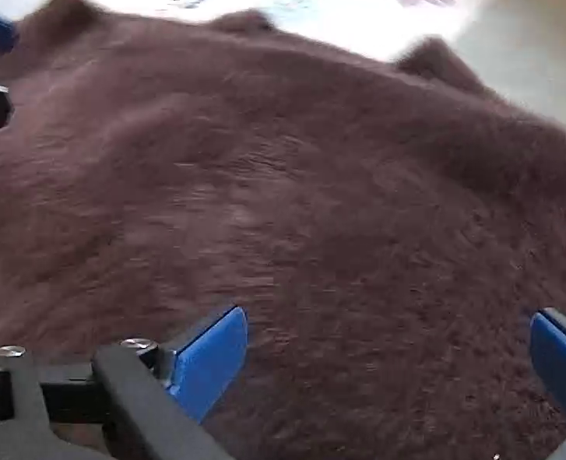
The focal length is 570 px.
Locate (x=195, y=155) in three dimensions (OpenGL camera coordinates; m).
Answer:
(-0.039, 0.033, -0.258)

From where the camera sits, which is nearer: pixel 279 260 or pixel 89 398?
pixel 89 398

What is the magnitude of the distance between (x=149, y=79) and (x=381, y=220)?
0.162 metres

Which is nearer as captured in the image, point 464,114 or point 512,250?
point 512,250

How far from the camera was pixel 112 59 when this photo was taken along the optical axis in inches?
13.18

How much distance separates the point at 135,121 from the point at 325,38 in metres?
0.167

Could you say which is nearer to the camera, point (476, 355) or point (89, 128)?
point (476, 355)

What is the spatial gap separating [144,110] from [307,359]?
6.41 inches

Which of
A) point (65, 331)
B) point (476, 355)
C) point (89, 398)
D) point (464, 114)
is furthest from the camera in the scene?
point (464, 114)

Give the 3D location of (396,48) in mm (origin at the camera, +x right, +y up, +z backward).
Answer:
(73, 120, -368)

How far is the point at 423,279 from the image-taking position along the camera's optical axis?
20.3 centimetres

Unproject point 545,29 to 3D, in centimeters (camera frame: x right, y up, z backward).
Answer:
(18.2, 14.2, -36.4)

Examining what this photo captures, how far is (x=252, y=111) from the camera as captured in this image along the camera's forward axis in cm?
27.0

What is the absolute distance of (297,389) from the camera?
0.183 m

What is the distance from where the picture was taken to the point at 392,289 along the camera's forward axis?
0.202 metres

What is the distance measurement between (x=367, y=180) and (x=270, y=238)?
0.047m

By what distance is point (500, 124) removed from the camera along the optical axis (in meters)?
0.240

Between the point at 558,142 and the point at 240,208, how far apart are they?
0.454ft

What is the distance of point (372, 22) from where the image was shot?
1.303 feet

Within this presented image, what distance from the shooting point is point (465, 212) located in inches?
8.66

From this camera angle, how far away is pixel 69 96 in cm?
31.8

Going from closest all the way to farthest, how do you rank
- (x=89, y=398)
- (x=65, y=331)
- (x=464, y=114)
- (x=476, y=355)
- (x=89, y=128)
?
(x=89, y=398) → (x=476, y=355) → (x=65, y=331) → (x=464, y=114) → (x=89, y=128)

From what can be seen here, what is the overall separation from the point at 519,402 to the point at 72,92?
28.4 centimetres
